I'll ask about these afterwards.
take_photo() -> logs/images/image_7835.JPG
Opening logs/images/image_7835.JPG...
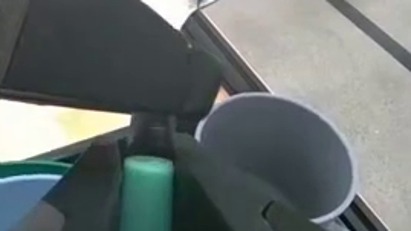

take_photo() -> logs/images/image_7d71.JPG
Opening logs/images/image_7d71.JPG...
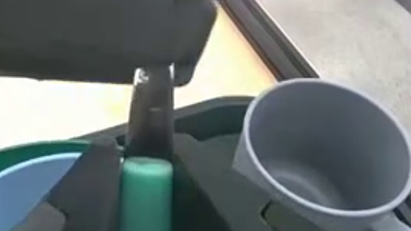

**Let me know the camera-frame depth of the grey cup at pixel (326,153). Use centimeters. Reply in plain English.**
The grey cup at pixel (326,153) has a depth from the camera of 32.0 cm.

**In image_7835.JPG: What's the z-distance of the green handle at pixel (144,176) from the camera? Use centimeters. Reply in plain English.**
In camera coordinates, the green handle at pixel (144,176) has a depth of 9.2 cm.

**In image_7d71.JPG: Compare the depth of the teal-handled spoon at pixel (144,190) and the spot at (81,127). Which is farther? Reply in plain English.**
Between the teal-handled spoon at pixel (144,190) and the spot at (81,127), the one lying at greater depth is the spot at (81,127).

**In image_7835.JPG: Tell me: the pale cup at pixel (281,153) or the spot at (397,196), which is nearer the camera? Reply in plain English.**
Comparing the pale cup at pixel (281,153) and the spot at (397,196), the smaller distance from the camera belongs to the pale cup at pixel (281,153).

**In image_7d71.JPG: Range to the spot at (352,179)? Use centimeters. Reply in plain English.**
Seen from the camera, the spot at (352,179) lies at a depth of 31.2 cm.

